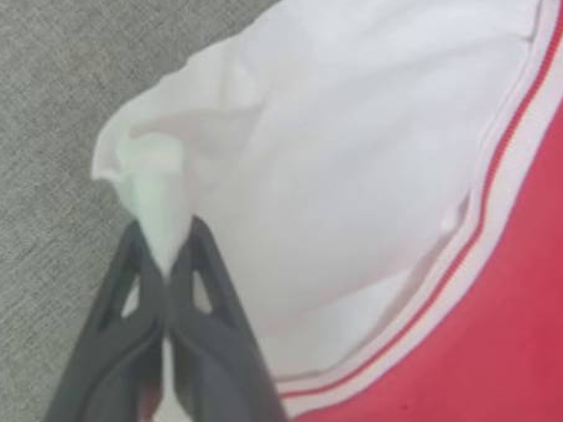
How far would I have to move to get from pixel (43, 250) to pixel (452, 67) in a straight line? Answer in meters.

0.128 m

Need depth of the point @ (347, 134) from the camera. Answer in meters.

0.167 m

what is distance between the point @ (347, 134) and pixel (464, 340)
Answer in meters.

0.068 m

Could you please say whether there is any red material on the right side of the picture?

Yes, there is.

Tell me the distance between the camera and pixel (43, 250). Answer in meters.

0.172 m

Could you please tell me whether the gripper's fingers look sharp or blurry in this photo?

They look blurry and out of focus.

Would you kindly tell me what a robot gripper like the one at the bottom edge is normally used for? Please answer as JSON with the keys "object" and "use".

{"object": "robot gripper", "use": "grasping and holding objects"}

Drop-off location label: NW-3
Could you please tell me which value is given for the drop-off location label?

NW-3

